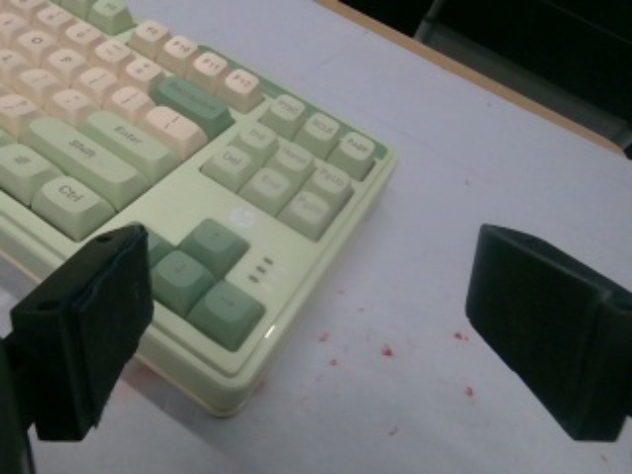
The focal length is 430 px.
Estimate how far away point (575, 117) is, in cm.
140.6
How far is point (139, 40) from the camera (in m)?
0.217
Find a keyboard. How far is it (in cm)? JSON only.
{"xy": [68, 123], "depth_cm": 17.5}
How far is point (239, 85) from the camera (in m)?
0.207
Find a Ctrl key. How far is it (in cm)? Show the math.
Location: (68, 204)
Endpoints: (43, 185), (98, 227)
Apparent size = sqrt((98 - 43)^2 + (227 - 185)^2) = 69 px
True size: about 2.3 cm
Distance from the camera = focal length * true size / apparent size = 430 * 2.3 / 69 = 14.3 cm
